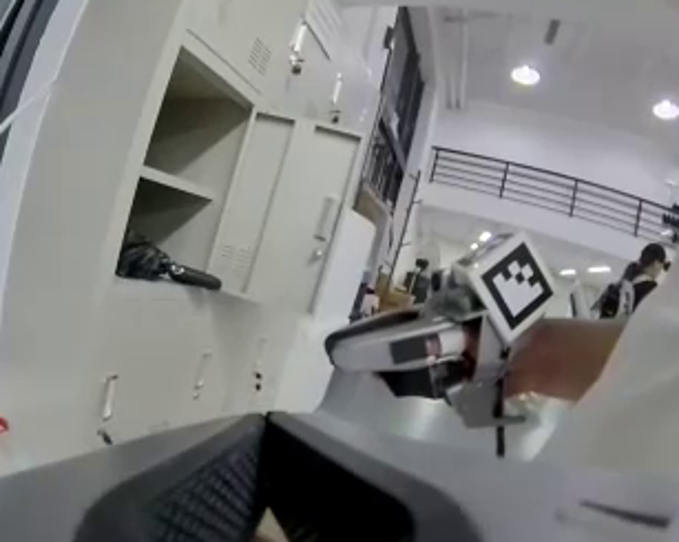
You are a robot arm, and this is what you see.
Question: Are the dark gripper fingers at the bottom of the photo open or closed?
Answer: Closed, tips touching

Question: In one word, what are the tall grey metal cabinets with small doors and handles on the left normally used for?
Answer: Storage

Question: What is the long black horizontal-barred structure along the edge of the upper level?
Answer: A railing

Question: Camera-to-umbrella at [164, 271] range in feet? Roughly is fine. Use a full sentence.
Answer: The distance between the camera and the umbrella at [164, 271] comes out to 2 feet.

